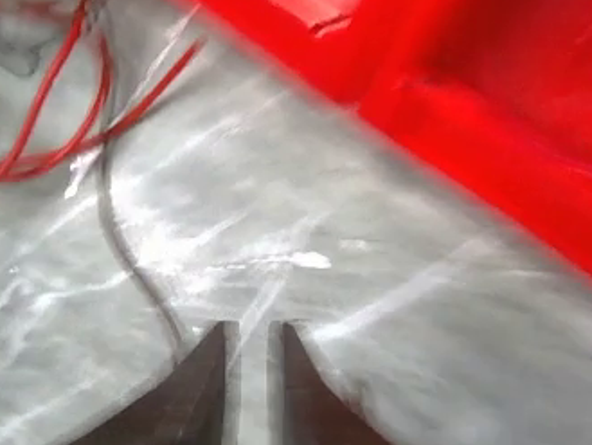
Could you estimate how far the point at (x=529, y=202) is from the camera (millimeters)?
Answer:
Roughly 197 mm.
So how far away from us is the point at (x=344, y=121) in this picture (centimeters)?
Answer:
Roughly 23.9 cm.
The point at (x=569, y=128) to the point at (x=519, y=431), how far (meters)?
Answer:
Roughly 0.100 m.
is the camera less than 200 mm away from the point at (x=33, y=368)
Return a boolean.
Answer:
False
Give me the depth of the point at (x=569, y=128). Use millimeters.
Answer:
Roughly 226 mm.
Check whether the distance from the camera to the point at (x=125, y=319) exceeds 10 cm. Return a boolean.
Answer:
True
